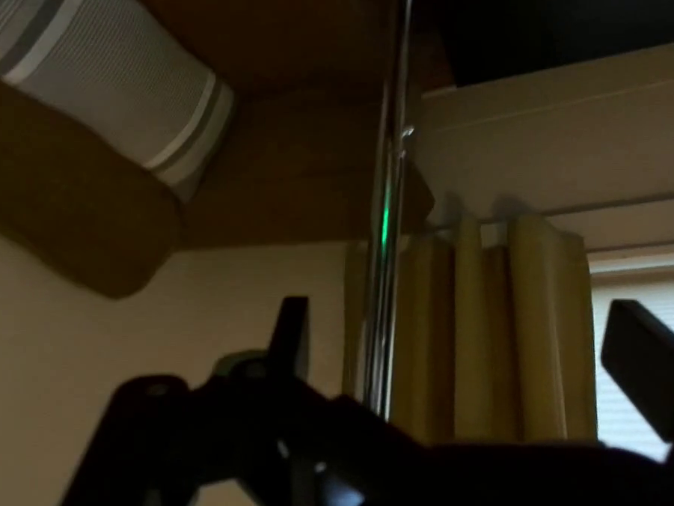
Depth of pixel (335, 150) from the viewer? Reply in plain English.
Approximately 1.21 metres.
what is distance of pixel (595, 207) to the camera
Reply in plain English.
It's roughly 1.36 metres from the lens.
Say the depth of pixel (246, 21). Reply in plain English.
Maybe 1.14 metres.
Estimate the real-world distance between pixel (595, 207) and pixel (246, 21). Reply in plain English.
Close to 0.93 metres.
From where this photo was taken, how far away is pixel (379, 403)? Reply in plain English.
Maybe 0.38 metres.
So how far away from us is pixel (69, 456) in this picture? Reply in plain English.
Around 1.37 metres.
How far away does pixel (363, 206) sit from the point where this was shot? Reply in plain English.
Depth: 1.20 metres.
